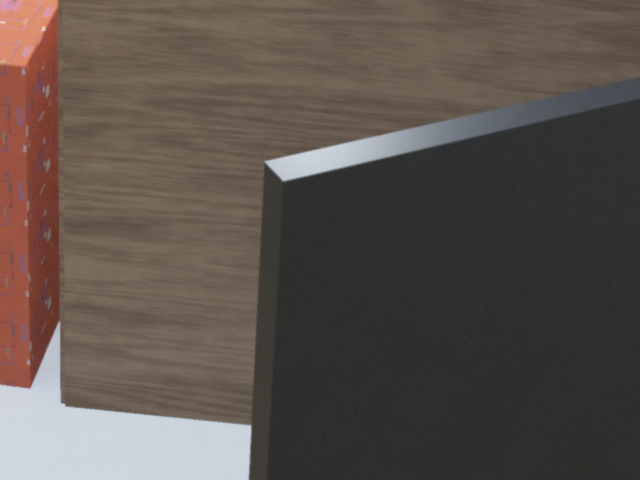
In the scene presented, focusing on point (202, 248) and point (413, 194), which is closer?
point (413, 194)

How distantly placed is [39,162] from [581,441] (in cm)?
59.5

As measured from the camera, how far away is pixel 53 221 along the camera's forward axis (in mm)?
1804

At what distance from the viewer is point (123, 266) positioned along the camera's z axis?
5.583ft

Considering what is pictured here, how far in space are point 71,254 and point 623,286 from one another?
0.582m

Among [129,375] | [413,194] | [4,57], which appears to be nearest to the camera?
[413,194]

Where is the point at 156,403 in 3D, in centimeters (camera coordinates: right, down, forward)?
(-13.0, 13.0, 176.9)

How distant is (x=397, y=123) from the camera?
161.3cm

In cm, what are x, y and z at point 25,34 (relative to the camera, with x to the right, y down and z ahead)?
(-22.2, -15.5, 167.8)

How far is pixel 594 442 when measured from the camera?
129.9cm

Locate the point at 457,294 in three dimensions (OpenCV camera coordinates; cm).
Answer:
(7.3, 2.9, 118.0)

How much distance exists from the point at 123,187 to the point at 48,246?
157 millimetres

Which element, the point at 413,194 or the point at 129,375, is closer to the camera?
the point at 413,194

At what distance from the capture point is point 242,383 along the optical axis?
1.751m

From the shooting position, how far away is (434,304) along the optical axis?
1.176 metres

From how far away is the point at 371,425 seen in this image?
1.199 metres

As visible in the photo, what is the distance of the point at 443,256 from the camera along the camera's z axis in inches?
45.70

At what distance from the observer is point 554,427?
4.180 feet

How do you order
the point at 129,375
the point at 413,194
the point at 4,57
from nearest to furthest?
1. the point at 413,194
2. the point at 4,57
3. the point at 129,375

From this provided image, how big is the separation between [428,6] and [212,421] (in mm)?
407

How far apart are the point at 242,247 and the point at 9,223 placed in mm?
183

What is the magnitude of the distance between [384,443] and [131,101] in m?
0.494
